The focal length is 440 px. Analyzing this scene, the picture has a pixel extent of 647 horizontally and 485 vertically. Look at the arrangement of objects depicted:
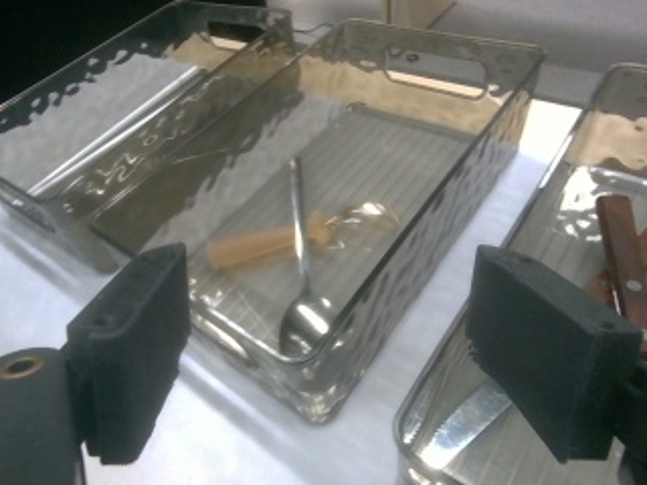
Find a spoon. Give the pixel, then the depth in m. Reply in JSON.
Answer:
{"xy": [302, 265], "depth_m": 0.276}

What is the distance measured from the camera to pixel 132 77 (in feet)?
1.394

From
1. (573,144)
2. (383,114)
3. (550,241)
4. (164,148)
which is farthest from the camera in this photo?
(383,114)

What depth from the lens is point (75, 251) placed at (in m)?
0.288

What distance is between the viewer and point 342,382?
21.2 cm

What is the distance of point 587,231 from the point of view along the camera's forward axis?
0.287m

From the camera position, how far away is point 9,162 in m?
0.354

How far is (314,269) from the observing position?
286mm

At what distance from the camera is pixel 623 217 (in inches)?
10.03

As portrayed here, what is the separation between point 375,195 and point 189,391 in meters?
0.184

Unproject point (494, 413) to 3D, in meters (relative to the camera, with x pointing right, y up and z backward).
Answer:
(0.082, -0.082, -0.217)

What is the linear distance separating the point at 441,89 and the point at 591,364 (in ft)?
1.049

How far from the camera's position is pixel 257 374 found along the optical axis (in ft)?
0.713

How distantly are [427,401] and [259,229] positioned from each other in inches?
7.27

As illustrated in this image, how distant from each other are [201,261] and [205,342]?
0.071m

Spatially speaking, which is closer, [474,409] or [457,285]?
[474,409]

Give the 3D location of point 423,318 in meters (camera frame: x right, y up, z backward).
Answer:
(0.057, -0.044, -0.258)

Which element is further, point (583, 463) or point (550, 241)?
point (550, 241)
